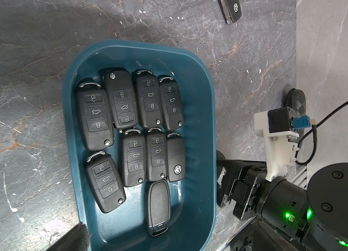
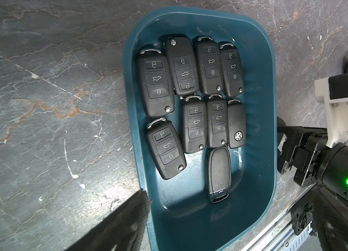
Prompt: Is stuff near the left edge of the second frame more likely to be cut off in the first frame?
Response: Yes.

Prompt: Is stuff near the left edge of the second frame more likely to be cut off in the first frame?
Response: Yes.

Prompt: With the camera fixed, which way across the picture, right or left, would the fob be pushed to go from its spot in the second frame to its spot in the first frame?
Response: Left.

